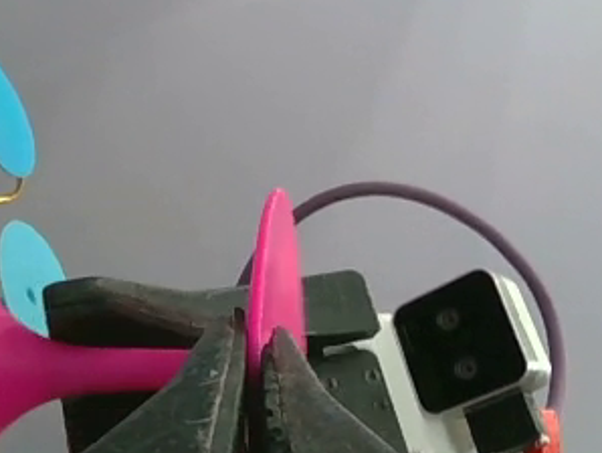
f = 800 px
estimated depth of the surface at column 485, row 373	27.1cm.
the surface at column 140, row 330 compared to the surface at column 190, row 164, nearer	The surface at column 140, row 330.
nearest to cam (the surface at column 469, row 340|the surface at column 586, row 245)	The surface at column 469, row 340.
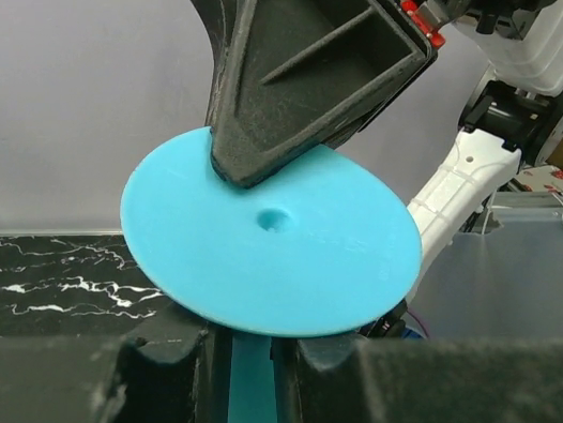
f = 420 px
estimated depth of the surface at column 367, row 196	12.2cm.
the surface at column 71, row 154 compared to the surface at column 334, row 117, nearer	The surface at column 334, row 117.
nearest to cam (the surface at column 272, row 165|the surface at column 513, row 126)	The surface at column 272, row 165.
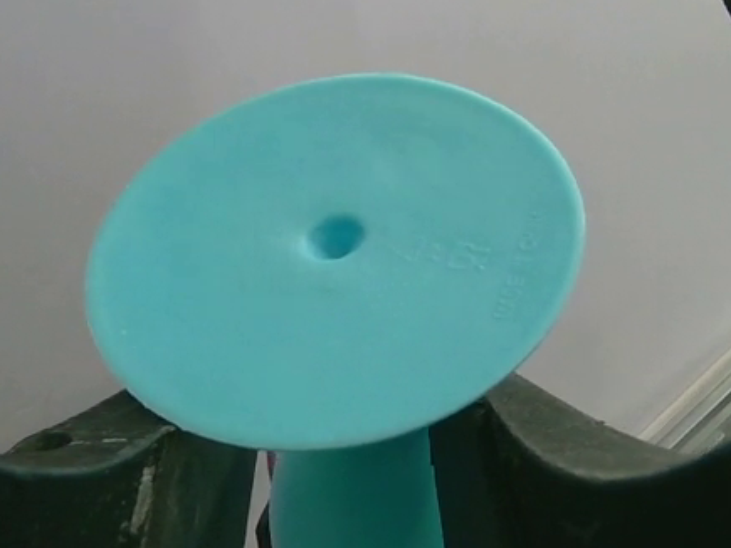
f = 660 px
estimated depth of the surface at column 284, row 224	10.7cm.
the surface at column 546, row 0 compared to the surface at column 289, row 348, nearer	The surface at column 289, row 348.
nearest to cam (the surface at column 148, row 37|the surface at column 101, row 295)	The surface at column 101, row 295.
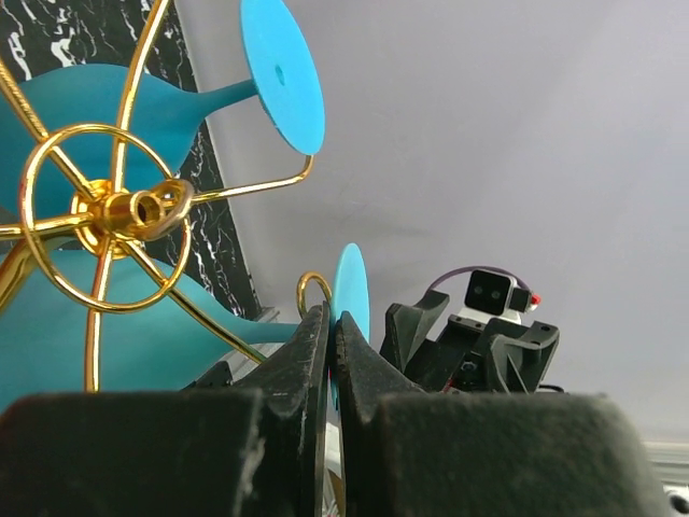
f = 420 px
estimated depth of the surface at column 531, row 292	41.4cm.
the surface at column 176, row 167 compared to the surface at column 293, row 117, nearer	The surface at column 293, row 117.
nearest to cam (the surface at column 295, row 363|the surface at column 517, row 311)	The surface at column 295, row 363.
